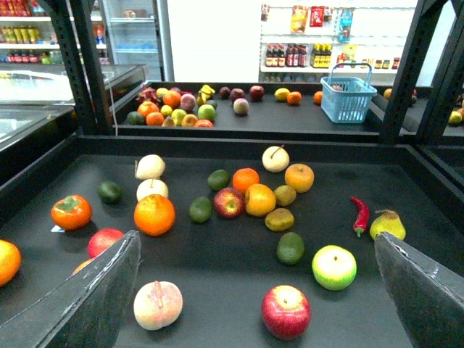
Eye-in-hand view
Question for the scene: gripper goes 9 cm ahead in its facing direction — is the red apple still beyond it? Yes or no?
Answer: yes
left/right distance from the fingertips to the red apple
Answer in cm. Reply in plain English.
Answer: 8.1 cm to the right, approximately.
